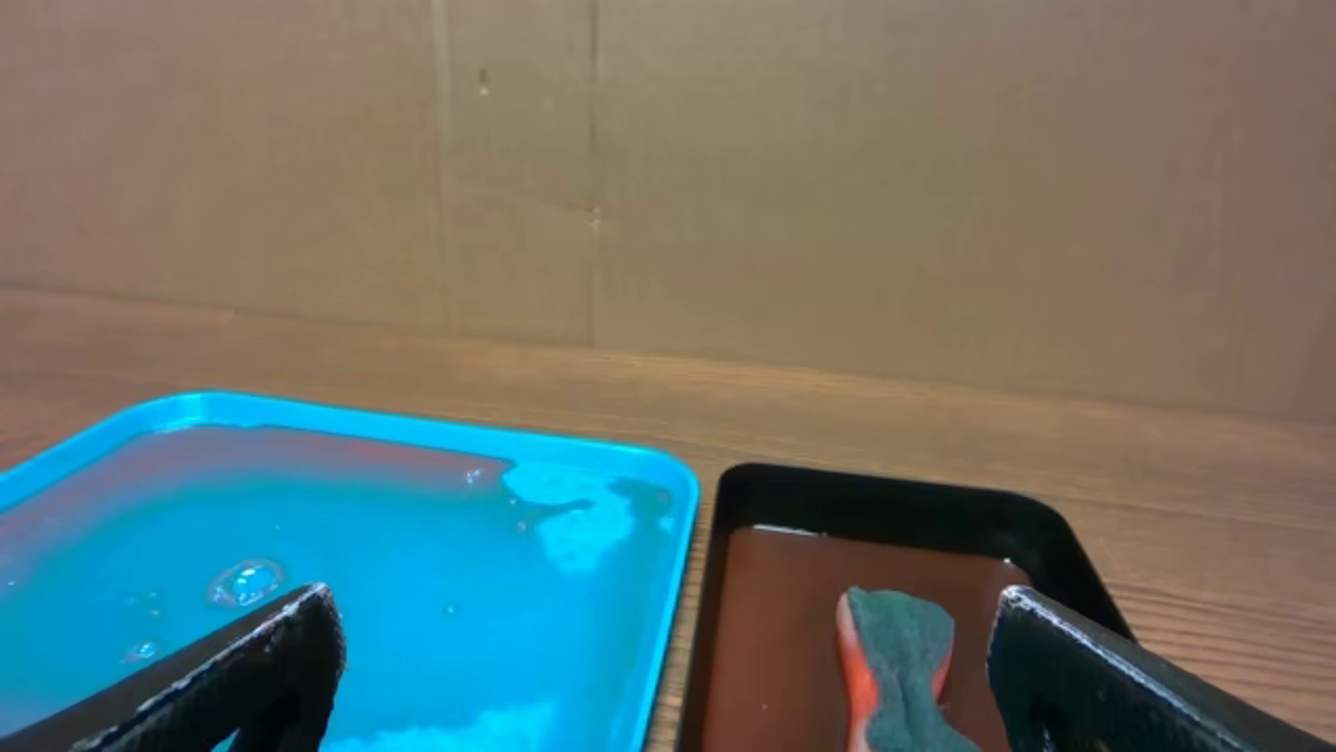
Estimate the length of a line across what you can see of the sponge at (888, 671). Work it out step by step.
Actual size ≈ 4.6 cm
Endpoints: (845, 675), (949, 666)
Size in the image = √((949 − 845)² + (675 − 666)²) = 104 px
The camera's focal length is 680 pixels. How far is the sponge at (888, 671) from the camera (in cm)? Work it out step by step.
Depth = focal length × actual size ÷ size in the image = 680 × 4.6 ÷ 104 = 30.1 cm
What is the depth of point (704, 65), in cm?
55.4
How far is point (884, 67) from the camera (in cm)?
53.2
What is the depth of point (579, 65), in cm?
57.1
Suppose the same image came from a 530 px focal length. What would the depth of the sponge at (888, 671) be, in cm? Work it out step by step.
Depth = focal length × actual size ÷ size in the image = 530 × 4.6 ÷ 104 = 23.4 cm
